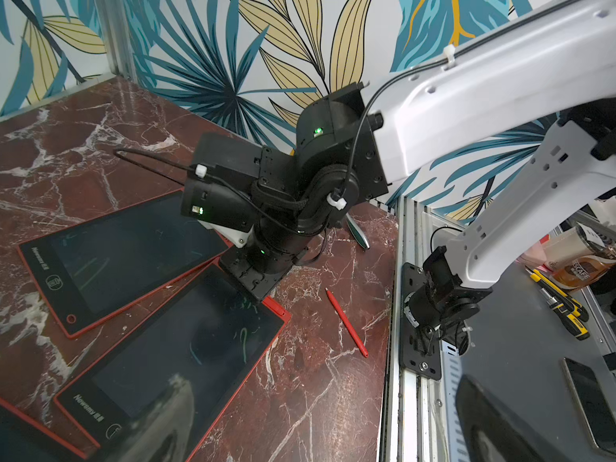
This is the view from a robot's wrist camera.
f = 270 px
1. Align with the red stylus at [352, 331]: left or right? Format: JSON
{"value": "right"}
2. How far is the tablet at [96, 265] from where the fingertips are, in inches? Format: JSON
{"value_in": 15.5}
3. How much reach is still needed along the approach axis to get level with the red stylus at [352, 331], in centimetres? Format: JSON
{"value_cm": 24.9}
